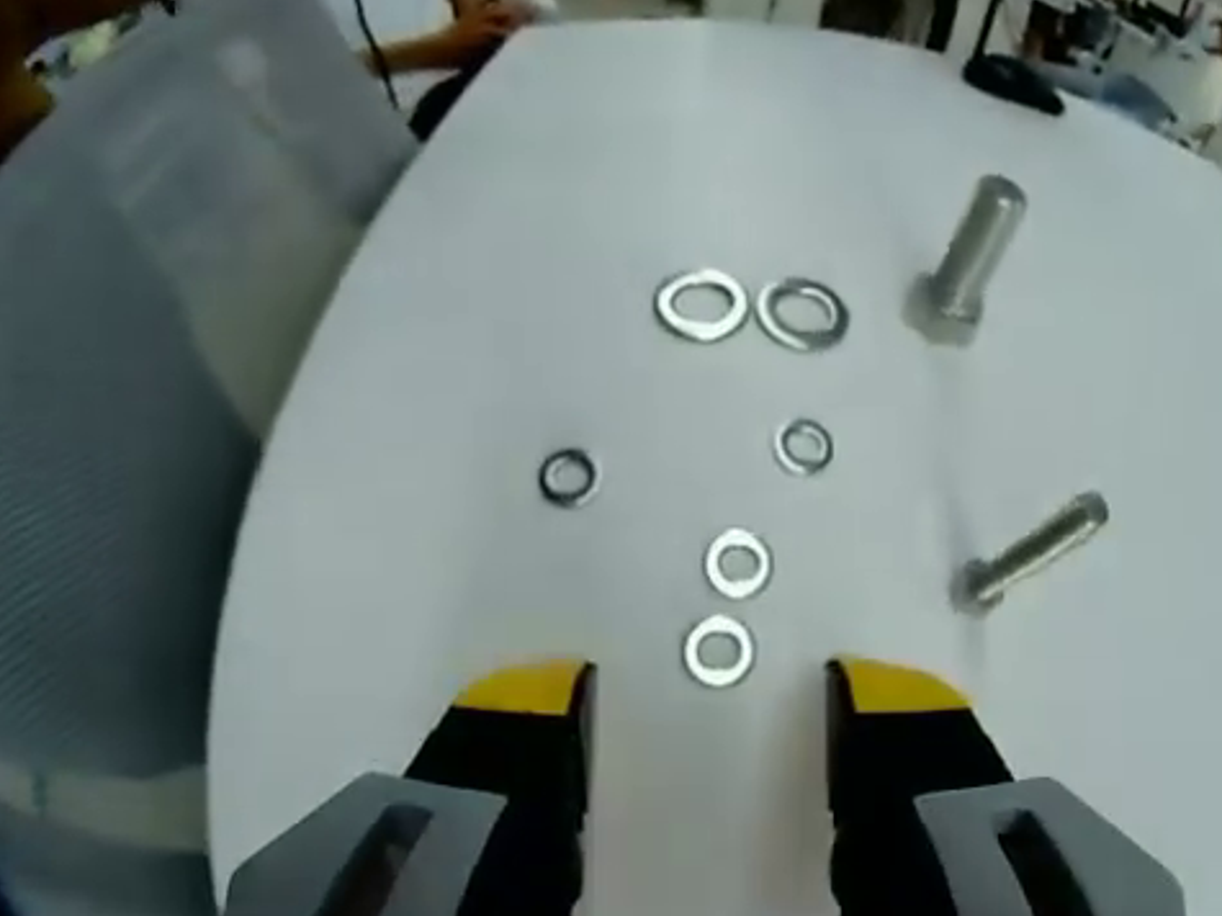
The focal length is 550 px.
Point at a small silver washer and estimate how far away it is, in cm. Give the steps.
Pixel: (734, 539)
Edges: (714, 540), (761, 588)
Apparent size = sqrt((761 - 714)^2 + (588 - 540)^2) = 67 px
Physical size: about 1.9 cm
Distance = focal length * physical size / apparent size = 550 * 1.9 / 67 = 15.6 cm
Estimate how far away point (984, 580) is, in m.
0.134
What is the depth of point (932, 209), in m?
0.244
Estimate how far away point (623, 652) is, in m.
0.132
